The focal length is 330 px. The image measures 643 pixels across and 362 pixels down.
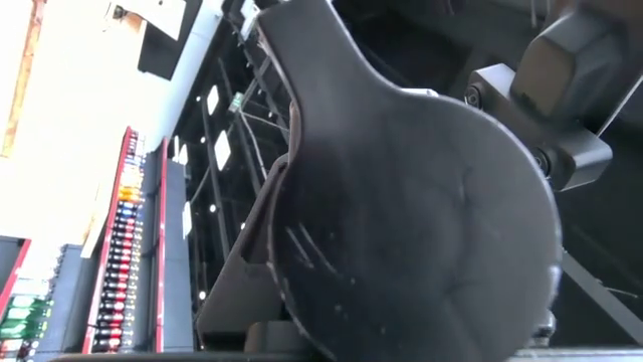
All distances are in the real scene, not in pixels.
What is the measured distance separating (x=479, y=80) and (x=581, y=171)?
85mm

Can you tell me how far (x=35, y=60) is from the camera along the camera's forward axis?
0.55 meters

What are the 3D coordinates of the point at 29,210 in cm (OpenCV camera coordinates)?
(-63.1, 6.9, 70.7)

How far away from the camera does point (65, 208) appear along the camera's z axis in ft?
2.41

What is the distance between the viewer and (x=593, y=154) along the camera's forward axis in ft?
0.56

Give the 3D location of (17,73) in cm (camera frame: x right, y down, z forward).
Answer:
(-51.3, -17.9, 55.3)

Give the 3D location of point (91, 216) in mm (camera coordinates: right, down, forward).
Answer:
(-538, 89, 769)

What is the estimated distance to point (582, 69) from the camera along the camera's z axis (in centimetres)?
16.5

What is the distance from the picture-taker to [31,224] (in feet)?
2.39

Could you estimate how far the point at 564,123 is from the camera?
0.597 ft

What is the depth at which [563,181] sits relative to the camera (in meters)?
0.18

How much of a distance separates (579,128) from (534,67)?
0.04m

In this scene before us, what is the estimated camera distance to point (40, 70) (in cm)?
56.1

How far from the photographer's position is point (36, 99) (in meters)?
0.58
